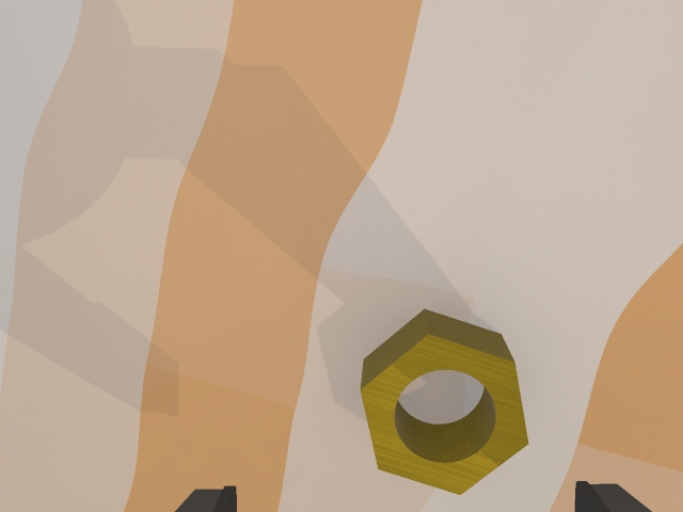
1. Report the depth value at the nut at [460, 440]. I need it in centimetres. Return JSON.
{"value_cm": 14}
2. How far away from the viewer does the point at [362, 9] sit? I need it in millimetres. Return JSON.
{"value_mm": 134}
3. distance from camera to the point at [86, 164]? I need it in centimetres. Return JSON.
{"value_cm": 15}
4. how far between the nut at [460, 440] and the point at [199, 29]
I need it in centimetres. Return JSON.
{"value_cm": 10}
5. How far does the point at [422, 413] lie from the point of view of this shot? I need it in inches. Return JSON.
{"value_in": 6}
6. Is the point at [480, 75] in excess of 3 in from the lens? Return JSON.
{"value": true}
